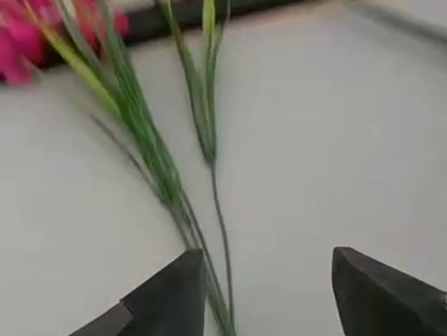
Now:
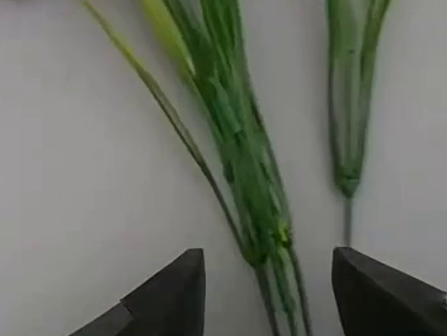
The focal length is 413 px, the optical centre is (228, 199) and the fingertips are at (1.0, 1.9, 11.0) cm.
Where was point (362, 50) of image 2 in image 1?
[206, 86]
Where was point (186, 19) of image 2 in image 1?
[113, 90]
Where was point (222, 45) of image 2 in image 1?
[132, 99]
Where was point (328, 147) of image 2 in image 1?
[197, 140]
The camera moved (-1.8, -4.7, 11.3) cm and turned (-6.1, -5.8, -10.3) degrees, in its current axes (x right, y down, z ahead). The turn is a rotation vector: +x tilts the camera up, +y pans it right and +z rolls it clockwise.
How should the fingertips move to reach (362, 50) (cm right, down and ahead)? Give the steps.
Same point in image 1: (206, 86)
Lens distortion: small
With the camera's turn undone = (206, 86) rotated by (6.1, 5.8, 10.3) degrees = (273, 39)
Parallax in x = 273 - 362 = -89 px
Pixels from centre = 273 - 228 = 45 px
Depth = (focal length · move right - pixels from centre · move ahead) / parallax = (413 · (-1.8) - 45 · 11.3) / (-89) = (-743.4 - 508.5) / (-89) = -1251.9 / (-89) = 14.1 cm
Right of the camera = (x - centre x) · depth / focal length = (362 - 228) · 14.1 / 413 = 4.6 cm
Down from the camera = (y - centre y) · depth / focal length = (50 - 199) · 14.1 / 413 = -5.1 cm
From the fingertips = (right, down, depth) - fingertips = (4.6, -5.1, 14.1) - (1.0, 1.9, 11.0) = (3.6, -7.0, 3.1) cm
Between the fingers? no
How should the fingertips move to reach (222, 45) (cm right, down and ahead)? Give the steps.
Same point in image 1: (132, 99)
Lens distortion: small
With the camera's turn undone = (132, 99) rotated by (6.1, 5.8, 10.3) degrees = (196, 41)
Parallax in x = 196 - 222 = -26 px
Pixels from centre = 196 - 228 = -32 px
Depth = (focal length · move right - pixels from centre · move ahead) / parallax = (413 · (-1.8) - (-32) · 11.3) / (-26) = (-743.4 - (-361.6)) / (-26) = -381.8 / (-26) = 14.7 cm
Right of the camera = (x - centre x) · depth / focal length = (222 - 228) · 14.7 / 413 = -0.2 cm
Down from the camera = (y - centre y) · depth / focal length = (45 - 199) · 14.7 / 413 = -5.5 cm
From the fingertips = (right, down, depth) - fingertips = (-0.2, -5.5, 14.7) - (1.0, 1.9, 11.0) = (-1.2, -7.4, 3.7) cm
Between the fingers? no
